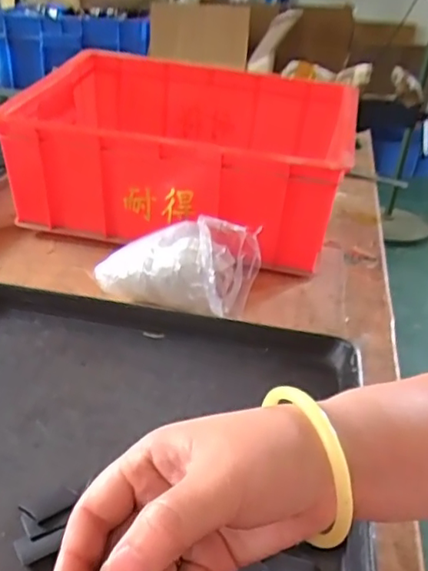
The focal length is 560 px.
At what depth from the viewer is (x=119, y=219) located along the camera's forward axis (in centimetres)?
67.1

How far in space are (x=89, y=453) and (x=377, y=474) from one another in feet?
0.738

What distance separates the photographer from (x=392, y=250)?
254.3 cm

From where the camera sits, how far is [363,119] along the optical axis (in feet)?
3.970

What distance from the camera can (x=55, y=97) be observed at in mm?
727

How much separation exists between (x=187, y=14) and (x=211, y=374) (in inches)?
40.04

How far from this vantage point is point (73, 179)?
0.651 m

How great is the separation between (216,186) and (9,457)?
0.371m

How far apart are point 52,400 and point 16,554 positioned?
138 millimetres

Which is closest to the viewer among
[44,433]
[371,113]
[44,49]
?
[44,433]

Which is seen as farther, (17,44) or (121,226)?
(17,44)

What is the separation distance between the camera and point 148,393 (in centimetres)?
45.6

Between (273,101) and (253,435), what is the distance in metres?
0.684

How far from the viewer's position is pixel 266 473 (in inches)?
8.38

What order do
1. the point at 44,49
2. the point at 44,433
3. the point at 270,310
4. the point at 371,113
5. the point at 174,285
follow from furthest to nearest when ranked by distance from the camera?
the point at 44,49, the point at 371,113, the point at 270,310, the point at 174,285, the point at 44,433

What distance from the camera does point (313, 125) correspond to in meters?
0.844

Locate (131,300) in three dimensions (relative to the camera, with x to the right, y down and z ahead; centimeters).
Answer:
(-8.5, 1.5, 56.5)

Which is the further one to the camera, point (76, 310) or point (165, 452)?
point (76, 310)

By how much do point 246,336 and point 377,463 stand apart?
28.7 cm

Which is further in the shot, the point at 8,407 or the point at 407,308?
the point at 407,308

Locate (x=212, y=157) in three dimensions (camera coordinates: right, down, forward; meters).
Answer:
(-0.002, -0.133, 0.596)

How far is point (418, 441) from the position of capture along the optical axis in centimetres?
25.0

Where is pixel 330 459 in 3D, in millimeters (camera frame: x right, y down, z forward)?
(48, 71, 226)
